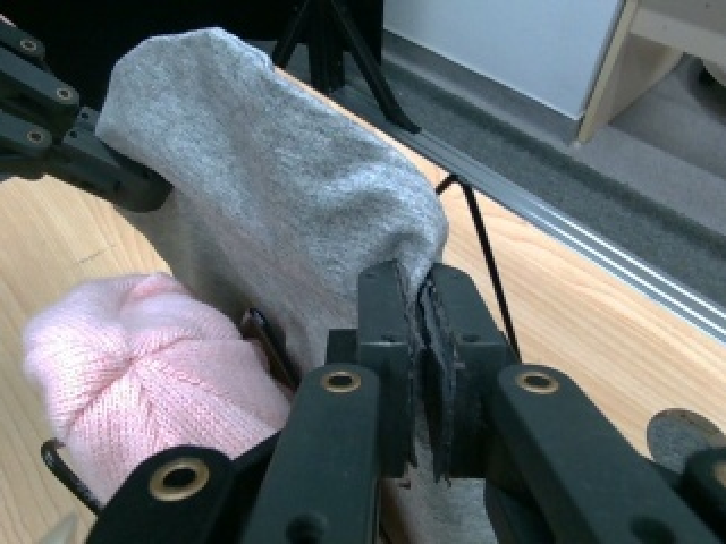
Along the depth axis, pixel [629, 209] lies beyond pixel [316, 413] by 44.9 inches.
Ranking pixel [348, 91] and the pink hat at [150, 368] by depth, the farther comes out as pixel [348, 91].
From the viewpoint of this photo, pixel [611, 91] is 50.9 inches away.
